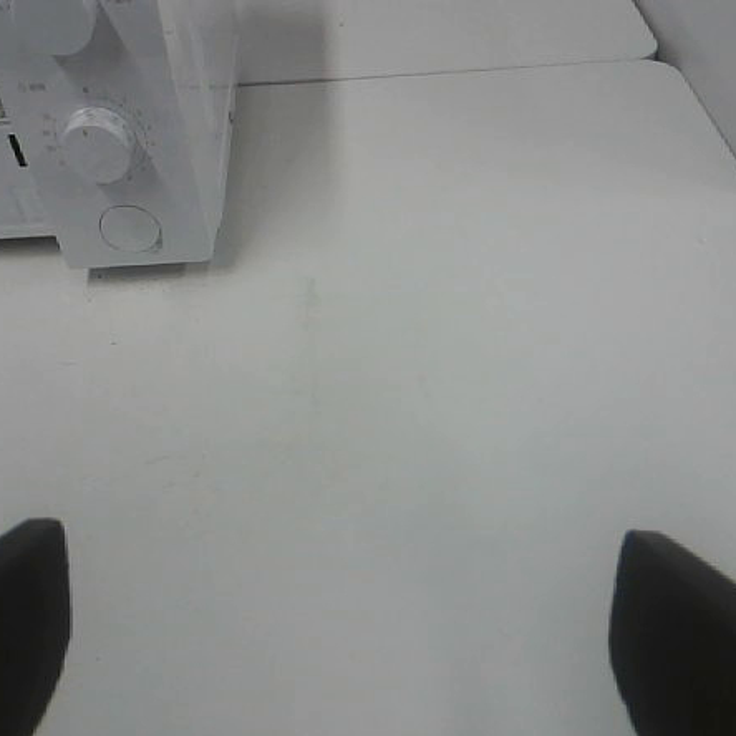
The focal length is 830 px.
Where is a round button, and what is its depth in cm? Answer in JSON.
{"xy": [128, 227], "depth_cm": 49.6}
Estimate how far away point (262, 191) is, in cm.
59.0
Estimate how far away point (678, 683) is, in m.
0.094
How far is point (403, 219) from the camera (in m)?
0.561
